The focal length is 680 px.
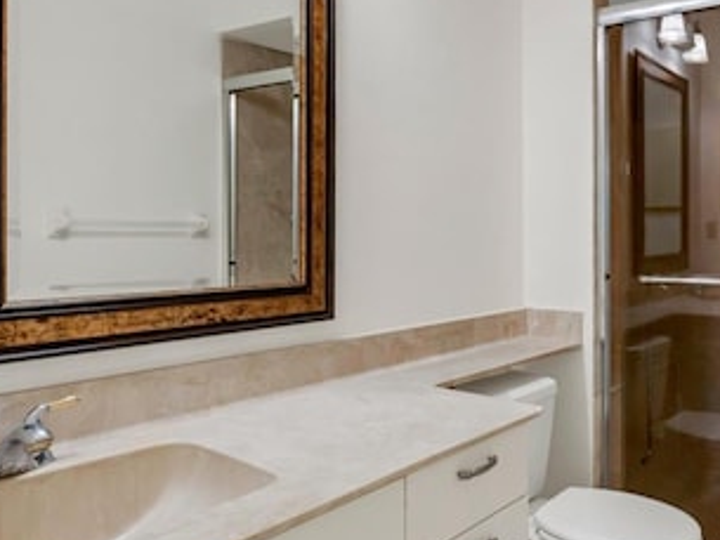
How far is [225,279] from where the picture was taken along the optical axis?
1.62 meters

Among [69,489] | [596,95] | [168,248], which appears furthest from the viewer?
[596,95]

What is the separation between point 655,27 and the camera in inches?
86.6

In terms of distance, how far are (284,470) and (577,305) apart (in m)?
1.48

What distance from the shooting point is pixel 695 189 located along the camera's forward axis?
2212 mm

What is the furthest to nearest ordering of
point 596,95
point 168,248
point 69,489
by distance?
1. point 596,95
2. point 168,248
3. point 69,489

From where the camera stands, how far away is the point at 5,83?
130 cm

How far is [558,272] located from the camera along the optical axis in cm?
238

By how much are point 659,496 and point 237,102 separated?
1933mm

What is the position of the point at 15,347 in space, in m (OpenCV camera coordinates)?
(-0.58, 0.13, 1.32)

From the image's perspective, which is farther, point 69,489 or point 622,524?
point 622,524

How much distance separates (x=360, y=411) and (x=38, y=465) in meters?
0.58

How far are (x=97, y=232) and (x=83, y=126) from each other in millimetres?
202

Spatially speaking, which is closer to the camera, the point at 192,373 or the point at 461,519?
the point at 461,519

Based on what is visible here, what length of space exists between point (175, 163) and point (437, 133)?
88 cm

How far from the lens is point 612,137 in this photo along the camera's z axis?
2301 millimetres

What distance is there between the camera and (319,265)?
1.79 metres

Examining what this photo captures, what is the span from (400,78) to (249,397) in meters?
0.99

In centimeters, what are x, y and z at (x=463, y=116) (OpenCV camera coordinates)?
(35, -51, 220)

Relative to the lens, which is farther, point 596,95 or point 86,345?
point 596,95

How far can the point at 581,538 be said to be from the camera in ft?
5.45

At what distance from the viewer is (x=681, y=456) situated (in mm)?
2307

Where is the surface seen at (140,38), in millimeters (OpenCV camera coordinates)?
(-427, -470, 1470)
